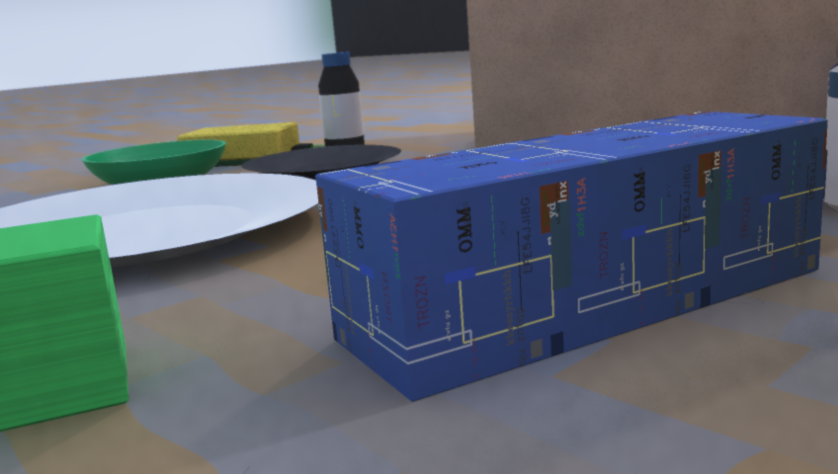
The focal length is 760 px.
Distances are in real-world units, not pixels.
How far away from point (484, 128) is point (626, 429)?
1.036ft

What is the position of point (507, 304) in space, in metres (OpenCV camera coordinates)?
(0.030, 0.023, 0.256)

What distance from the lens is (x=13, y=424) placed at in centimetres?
24.8

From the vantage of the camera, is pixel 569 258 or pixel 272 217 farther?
pixel 272 217

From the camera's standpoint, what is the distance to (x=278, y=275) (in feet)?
1.295

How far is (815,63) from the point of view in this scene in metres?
0.453

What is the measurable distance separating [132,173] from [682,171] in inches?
19.44

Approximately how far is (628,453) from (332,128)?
644mm

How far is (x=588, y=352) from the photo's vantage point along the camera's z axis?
27.3 cm

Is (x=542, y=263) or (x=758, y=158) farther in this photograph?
(x=758, y=158)

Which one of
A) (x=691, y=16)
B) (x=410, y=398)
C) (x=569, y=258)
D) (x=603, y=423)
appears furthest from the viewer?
(x=691, y=16)

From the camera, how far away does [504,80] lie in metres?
0.496

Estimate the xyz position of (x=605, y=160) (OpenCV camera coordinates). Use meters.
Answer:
(0.065, -0.027, 0.265)

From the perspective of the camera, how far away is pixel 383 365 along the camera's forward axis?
10.22 inches

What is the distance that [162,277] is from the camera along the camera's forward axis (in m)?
0.406

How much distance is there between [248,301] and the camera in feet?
1.170
